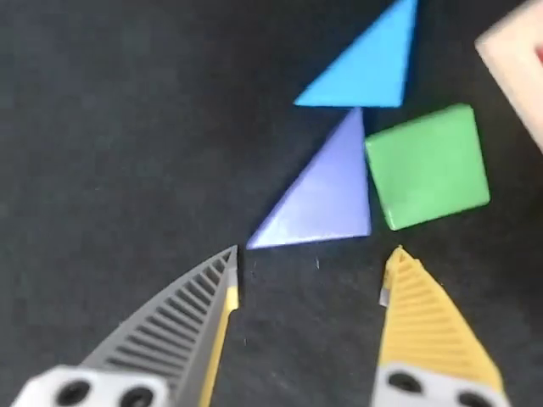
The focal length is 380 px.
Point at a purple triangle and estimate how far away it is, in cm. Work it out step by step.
Position in the image: (322, 199)
Edge pixels: (299, 175), (370, 230)
Span in pixels = √((370 − 299)² + (230 − 175)²) = 90 px
True span ≈ 3.3 cm
Depth = focal length × true span / span in pixels = 380 × 3.3 / 90 = 13.9 cm
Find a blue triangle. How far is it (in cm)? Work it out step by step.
Position in the image: (369, 68)
Edge pixels: (350, 46), (402, 99)
Span in pixels = √((402 − 350)² + (99 − 46)²) = 74 px
True span ≈ 2.4 cm
Depth = focal length × true span / span in pixels = 380 × 2.4 / 74 = 12.3 cm
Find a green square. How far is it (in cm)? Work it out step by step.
Position in the image: (428, 165)
Edge pixels: (415, 120), (443, 217)
Span in pixels = √((443 − 415)² + (217 − 120)²) = 101 px
True span ≈ 3.5 cm
Depth = focal length × true span / span in pixels = 380 × 3.5 / 101 = 13.2 cm
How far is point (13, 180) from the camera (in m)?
0.159
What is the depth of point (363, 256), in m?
0.153
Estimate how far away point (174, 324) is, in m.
0.094
